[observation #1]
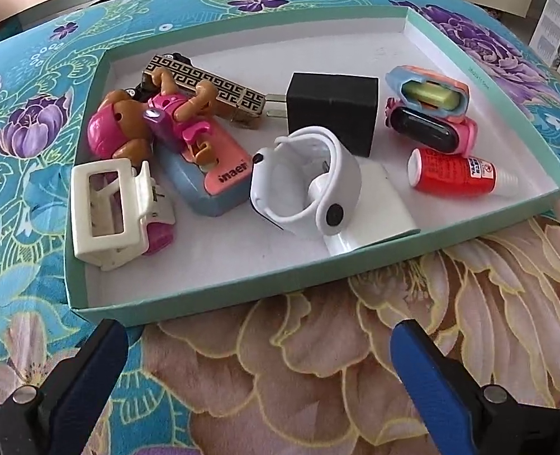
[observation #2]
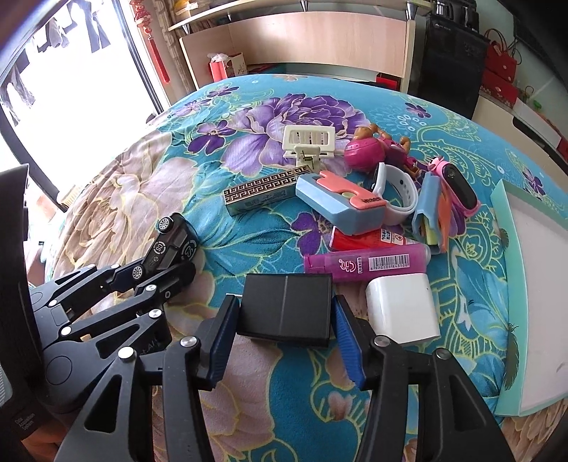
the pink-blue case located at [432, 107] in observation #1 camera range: 16 centimetres
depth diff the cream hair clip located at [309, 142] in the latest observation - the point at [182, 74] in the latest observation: -80 centimetres
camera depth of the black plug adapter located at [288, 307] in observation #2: 11 centimetres
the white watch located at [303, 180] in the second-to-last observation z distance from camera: 18 centimetres
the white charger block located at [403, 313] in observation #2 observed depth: 10 centimetres
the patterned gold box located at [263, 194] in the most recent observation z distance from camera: 18 centimetres
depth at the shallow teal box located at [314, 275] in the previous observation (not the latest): 15 centimetres
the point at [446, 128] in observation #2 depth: 22 centimetres
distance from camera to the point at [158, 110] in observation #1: 16 centimetres
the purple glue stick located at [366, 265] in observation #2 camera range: 13 centimetres
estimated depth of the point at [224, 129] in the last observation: 26 centimetres
